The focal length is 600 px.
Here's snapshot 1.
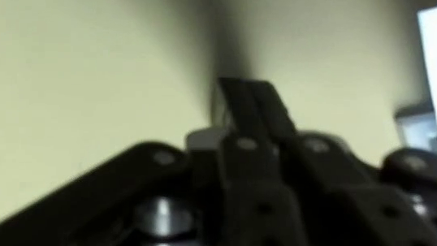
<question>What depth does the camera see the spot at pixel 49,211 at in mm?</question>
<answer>Roughly 101 millimeters</answer>
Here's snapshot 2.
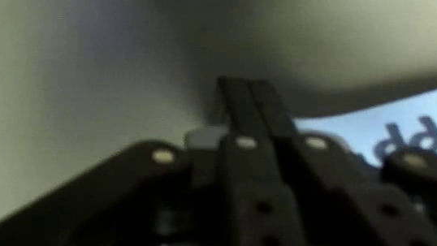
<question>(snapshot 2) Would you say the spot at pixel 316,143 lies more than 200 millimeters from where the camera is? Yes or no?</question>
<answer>No</answer>
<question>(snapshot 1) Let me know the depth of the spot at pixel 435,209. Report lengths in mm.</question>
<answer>Roughly 122 millimeters</answer>
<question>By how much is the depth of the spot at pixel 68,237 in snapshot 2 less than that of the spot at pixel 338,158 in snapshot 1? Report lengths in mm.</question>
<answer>34 millimeters</answer>
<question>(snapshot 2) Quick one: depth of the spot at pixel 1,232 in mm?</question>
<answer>Roughly 95 millimeters</answer>
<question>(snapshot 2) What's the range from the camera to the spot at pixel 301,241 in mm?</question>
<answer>Roughly 94 millimeters</answer>
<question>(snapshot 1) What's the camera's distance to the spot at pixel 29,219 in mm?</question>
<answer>Roughly 99 millimeters</answer>
